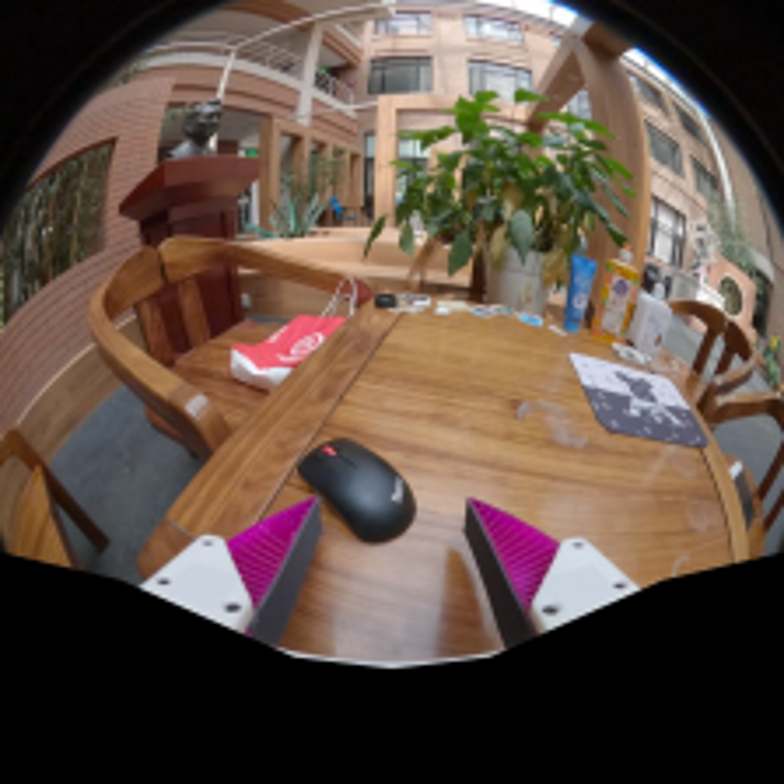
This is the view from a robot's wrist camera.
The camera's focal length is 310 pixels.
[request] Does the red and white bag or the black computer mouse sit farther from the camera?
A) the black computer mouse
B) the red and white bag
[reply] B) the red and white bag
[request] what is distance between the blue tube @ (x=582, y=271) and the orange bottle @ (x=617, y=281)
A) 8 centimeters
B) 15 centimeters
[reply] A) 8 centimeters
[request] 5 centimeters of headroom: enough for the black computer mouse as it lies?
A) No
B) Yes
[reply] B) Yes
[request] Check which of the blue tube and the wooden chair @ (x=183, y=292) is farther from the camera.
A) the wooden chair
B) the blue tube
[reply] A) the wooden chair
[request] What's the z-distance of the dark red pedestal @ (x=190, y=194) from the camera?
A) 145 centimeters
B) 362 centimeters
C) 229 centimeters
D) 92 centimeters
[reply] D) 92 centimeters
